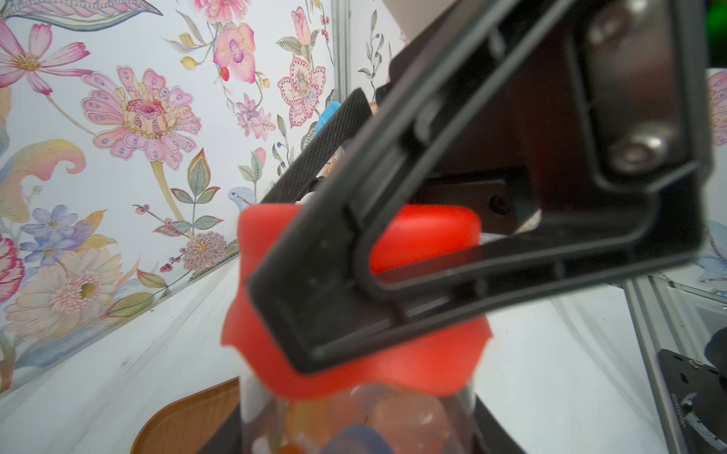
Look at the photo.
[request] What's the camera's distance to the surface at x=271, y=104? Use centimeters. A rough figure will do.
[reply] 60 centimeters, roughly.
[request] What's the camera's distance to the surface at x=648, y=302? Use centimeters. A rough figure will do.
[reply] 47 centimeters, roughly.
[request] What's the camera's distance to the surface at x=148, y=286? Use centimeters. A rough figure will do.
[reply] 47 centimeters, roughly.
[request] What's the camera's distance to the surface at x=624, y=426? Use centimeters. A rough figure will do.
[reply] 31 centimeters, roughly.
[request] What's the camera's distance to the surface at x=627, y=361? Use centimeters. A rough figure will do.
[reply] 38 centimeters, roughly.
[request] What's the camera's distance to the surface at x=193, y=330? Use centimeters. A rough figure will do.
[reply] 41 centimeters, roughly.
